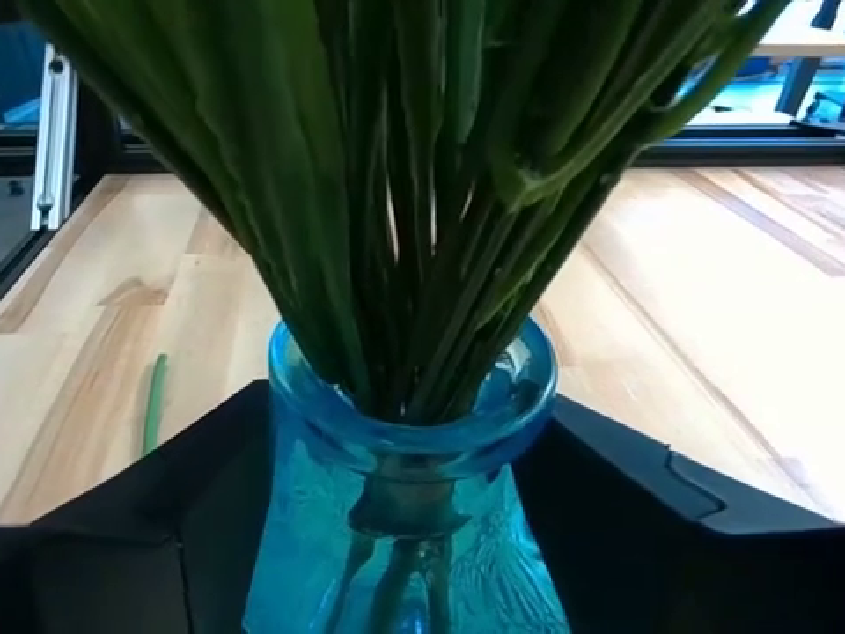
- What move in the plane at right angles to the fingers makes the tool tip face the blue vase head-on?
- The offset is 0.003 m left and 0.014 m down.
